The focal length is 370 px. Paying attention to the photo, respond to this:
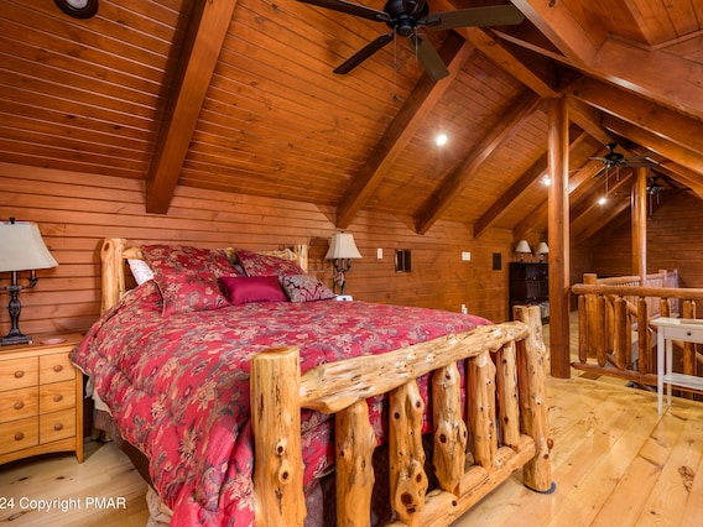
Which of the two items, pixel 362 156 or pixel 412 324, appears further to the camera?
pixel 362 156

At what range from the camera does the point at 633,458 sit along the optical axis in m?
1.96

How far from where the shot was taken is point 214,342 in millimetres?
1449

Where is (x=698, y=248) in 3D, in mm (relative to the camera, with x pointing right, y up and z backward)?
(7432, 329, -7694)

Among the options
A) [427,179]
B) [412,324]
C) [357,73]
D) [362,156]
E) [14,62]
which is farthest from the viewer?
[427,179]

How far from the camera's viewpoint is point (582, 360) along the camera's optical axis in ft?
11.2

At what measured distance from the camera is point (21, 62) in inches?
85.3

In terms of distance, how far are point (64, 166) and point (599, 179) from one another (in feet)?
24.9

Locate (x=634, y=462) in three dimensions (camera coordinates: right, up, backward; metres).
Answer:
(1.50, -1.06, -1.92)

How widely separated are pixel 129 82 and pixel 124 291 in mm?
1396

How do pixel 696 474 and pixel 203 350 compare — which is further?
pixel 696 474

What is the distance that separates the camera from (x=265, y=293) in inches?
106

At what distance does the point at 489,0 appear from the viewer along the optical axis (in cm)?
266

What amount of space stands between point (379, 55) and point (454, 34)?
713mm

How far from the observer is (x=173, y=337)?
1604 mm

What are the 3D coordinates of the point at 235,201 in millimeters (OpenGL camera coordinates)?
(-1064, 577, -3500)

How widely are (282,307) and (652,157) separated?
5.78 m

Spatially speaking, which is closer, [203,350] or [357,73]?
[203,350]

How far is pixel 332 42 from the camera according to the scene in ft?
9.27

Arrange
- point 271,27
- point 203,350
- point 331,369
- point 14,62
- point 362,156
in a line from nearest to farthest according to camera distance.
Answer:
point 331,369 < point 203,350 < point 14,62 < point 271,27 < point 362,156

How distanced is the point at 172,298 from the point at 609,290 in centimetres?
348

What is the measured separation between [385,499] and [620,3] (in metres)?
2.65

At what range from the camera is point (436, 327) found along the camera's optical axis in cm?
175
